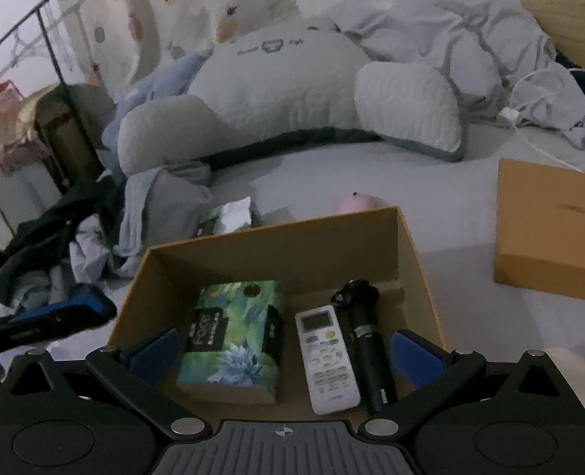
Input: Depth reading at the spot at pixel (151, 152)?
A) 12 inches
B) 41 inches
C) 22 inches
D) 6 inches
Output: C) 22 inches
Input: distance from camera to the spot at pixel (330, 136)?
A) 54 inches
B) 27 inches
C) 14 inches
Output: B) 27 inches
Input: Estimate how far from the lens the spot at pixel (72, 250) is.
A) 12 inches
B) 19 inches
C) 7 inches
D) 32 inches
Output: B) 19 inches
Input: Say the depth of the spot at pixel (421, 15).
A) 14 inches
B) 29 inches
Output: B) 29 inches
